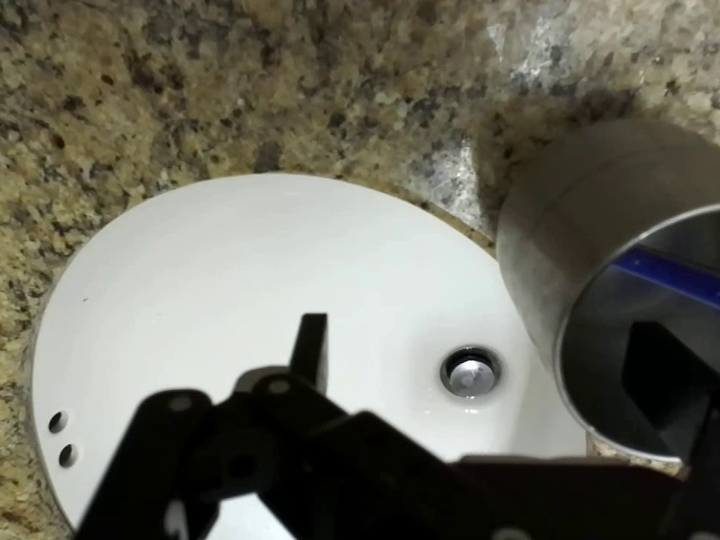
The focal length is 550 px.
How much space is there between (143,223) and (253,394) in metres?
0.173

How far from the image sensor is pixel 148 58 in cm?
22.4

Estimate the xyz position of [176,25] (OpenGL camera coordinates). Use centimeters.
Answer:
(-7.1, 9.5, -21.7)

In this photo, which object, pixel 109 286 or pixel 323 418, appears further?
pixel 109 286

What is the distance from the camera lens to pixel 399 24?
208mm

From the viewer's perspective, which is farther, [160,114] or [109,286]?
[109,286]

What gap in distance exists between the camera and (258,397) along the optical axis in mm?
112

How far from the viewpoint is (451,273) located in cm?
26.9

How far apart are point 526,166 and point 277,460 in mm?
164

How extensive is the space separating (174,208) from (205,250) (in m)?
0.024

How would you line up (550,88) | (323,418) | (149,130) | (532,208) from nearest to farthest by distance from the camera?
(323,418)
(532,208)
(550,88)
(149,130)

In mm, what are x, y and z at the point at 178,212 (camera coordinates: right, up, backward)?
(-83, 26, -256)

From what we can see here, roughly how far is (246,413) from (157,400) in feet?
0.057

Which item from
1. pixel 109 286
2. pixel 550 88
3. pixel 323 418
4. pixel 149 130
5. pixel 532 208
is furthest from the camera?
pixel 109 286

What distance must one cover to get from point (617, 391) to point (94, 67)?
23.4 cm

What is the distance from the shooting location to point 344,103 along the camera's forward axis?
0.223m

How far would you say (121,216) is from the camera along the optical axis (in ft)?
0.847

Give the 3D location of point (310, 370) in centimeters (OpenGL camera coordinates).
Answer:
(-1.1, -2.3, -12.6)

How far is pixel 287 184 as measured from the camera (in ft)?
0.797

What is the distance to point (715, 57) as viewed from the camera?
0.205 metres

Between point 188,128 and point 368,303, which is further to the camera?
point 368,303

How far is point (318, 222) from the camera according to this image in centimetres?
25.3

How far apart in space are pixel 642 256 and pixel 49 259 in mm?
262
